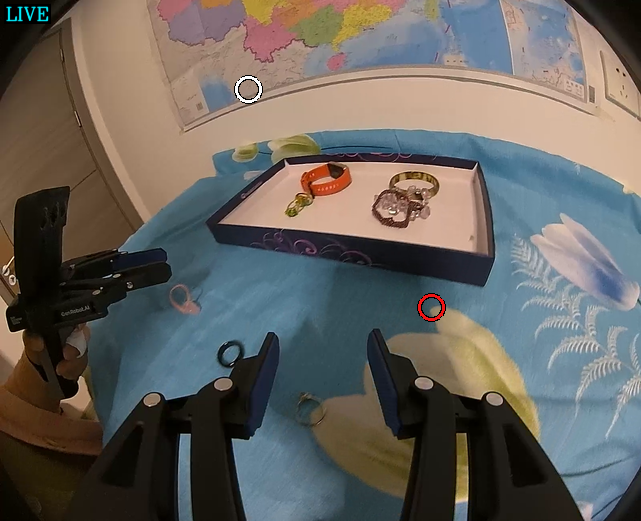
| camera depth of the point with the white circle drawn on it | 39 cm. |
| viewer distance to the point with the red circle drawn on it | 16 cm. |
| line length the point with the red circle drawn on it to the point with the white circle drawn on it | 53 cm. |
